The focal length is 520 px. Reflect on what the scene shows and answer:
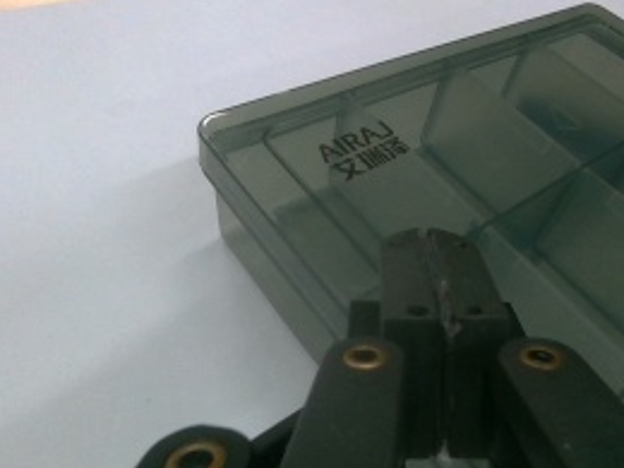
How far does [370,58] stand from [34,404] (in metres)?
0.21

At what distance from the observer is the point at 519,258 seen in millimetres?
132

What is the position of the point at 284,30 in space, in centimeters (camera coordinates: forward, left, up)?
(26.9, 1.3, 10.3)

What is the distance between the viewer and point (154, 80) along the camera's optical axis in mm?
230

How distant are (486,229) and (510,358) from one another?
75 mm

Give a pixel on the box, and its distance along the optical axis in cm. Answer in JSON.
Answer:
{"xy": [536, 183], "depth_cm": 15.3}

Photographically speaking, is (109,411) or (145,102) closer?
(109,411)

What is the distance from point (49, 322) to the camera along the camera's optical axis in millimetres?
155

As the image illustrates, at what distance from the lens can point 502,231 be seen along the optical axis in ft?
0.45

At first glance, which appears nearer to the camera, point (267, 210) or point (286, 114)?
point (267, 210)

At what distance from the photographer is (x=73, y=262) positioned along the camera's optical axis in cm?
16.8

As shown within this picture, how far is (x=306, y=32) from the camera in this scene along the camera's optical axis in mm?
269

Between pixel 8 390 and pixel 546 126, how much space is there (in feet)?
0.59

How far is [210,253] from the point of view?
17.5 centimetres

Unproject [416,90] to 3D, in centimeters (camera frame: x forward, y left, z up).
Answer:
(17.5, -3.6, 4.9)

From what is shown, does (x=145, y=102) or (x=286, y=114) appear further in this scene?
(x=145, y=102)

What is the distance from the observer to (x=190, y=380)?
0.483 ft

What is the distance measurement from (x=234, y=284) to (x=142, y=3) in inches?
6.85
